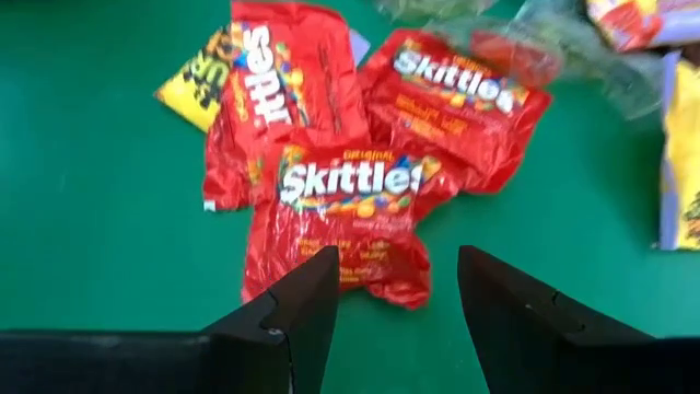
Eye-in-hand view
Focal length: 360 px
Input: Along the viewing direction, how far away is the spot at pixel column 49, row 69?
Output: The spot at pixel column 49, row 69 sits about 6.7 inches away.
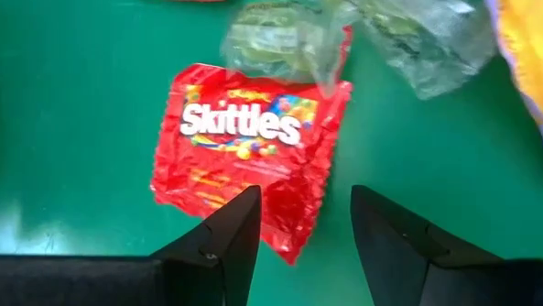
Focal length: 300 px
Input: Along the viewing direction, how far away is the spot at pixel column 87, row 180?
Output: The spot at pixel column 87, row 180 sits about 7.0 inches away.
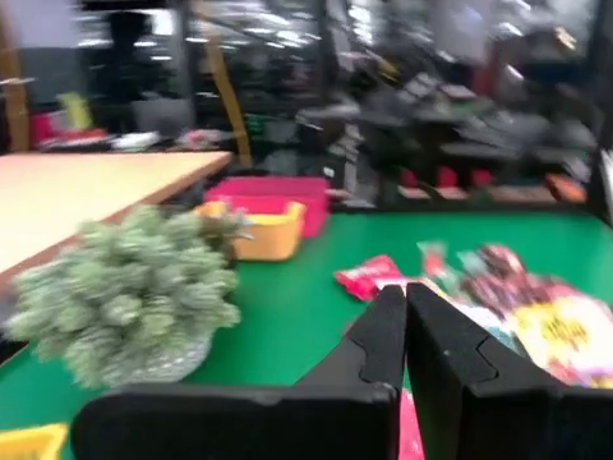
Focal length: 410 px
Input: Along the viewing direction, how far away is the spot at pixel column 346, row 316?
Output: The spot at pixel column 346, row 316 sits about 17.3 inches away.
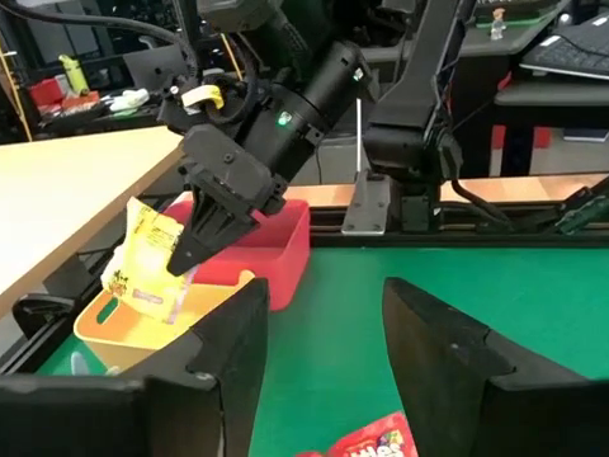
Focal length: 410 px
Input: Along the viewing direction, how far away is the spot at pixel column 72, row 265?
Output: The spot at pixel column 72, row 265 sits about 21.6 inches away.
